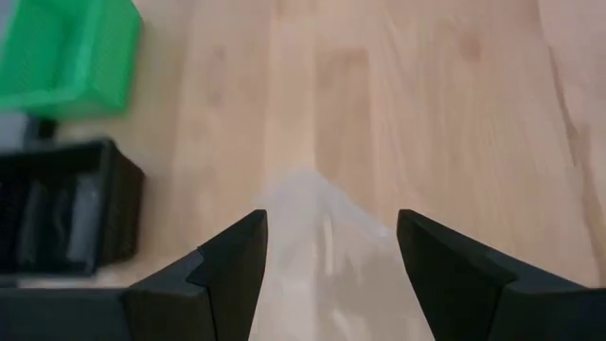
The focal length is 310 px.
Operator: What depth does the camera see pixel (393,32) at? In cm, please.
Robot: 27.5 cm
Operator: What depth does the camera see pixel (383,51) at? In cm, please.
Robot: 27.2 cm
Operator: What depth does the camera see pixel (470,167) at? In cm, please.
Robot: 23.0 cm
Operator: What depth does the camera see pixel (285,241) at? In cm, please.
Robot: 24.8 cm
